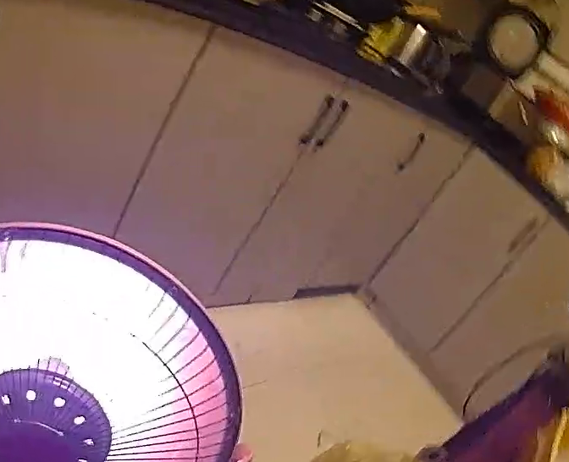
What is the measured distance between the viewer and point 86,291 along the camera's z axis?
45.0cm

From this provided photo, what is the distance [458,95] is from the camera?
1714mm

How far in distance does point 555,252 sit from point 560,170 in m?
0.317

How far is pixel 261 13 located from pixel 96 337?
25.22 inches

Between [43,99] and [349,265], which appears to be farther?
[349,265]

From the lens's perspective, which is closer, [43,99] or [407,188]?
[43,99]

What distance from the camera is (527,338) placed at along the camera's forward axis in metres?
1.520

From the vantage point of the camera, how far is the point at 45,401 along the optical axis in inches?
17.96

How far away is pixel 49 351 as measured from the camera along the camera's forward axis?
1.495 feet

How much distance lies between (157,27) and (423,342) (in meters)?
1.386

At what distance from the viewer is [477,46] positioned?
68.07 inches

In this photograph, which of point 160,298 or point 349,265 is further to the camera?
point 349,265

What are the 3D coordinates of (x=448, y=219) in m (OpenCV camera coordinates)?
(0.541, -0.053, 1.685)

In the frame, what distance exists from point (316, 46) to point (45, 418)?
2.653 feet

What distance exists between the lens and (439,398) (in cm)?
168.1

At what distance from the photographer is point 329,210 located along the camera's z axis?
1.399m

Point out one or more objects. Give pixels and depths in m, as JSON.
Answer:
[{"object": "lit heater", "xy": [50, 370], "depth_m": 0.458}]

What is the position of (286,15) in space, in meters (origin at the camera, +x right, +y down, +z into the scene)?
(0.012, -0.426, 0.968)
